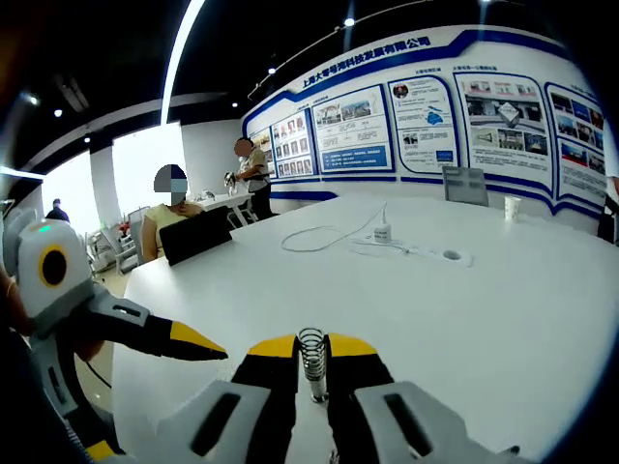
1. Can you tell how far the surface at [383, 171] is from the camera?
Seen from the camera, the surface at [383, 171] lies at a depth of 221cm.
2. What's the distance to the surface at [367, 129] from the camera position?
The distance from the camera to the surface at [367, 129] is 211cm.
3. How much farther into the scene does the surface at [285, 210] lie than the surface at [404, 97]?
The depth of the surface at [285, 210] exceeds that of the surface at [404, 97] by 245cm.
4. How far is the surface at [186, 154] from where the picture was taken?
The distance from the camera to the surface at [186, 154] is 352cm.
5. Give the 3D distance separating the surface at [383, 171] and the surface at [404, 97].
The straight-line distance between the surface at [383, 171] and the surface at [404, 97] is 94cm.
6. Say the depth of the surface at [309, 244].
Measured from the camera, the surface at [309, 244] is 51cm away.
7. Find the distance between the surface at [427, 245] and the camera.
The depth of the surface at [427, 245] is 41cm.
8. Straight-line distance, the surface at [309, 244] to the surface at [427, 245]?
The direct distance between the surface at [309, 244] and the surface at [427, 245] works out to 29cm.
